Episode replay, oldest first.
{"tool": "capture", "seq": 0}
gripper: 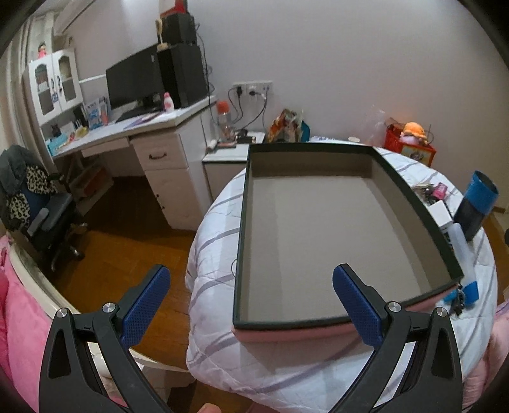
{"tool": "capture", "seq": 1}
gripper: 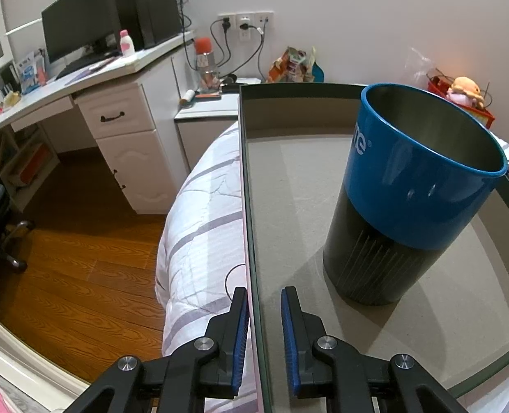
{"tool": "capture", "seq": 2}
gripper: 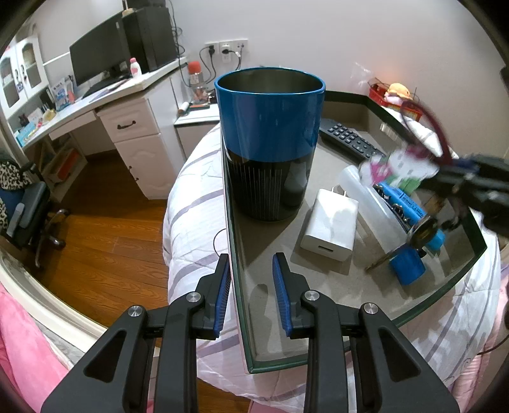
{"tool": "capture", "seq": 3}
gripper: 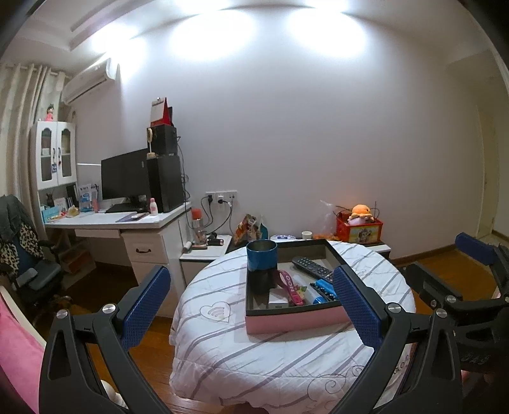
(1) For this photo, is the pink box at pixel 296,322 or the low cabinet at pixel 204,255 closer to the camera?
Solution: the pink box
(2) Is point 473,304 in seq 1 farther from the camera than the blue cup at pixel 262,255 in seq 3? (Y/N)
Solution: N
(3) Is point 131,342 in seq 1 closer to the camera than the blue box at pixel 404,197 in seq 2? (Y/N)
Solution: N
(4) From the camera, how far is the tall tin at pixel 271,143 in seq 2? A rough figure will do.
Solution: 10 cm
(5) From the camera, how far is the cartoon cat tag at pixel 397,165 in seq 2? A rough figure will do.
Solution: 10 cm
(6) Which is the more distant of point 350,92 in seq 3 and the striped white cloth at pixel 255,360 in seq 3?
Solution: point 350,92 in seq 3
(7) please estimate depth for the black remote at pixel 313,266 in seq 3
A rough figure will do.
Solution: 46 cm
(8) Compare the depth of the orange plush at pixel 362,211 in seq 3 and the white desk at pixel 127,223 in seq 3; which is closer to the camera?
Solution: the white desk
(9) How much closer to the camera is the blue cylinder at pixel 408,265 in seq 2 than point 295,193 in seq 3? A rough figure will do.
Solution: 128 cm
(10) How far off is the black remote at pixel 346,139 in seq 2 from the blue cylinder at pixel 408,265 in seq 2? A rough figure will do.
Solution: 16 cm
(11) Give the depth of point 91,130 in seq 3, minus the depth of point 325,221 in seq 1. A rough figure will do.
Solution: 121 cm
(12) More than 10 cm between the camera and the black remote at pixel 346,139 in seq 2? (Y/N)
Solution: Y
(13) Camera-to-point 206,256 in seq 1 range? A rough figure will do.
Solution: 17 cm
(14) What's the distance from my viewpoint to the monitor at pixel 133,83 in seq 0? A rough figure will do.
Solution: 92 cm
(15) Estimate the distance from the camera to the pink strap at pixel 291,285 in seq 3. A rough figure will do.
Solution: 35 cm
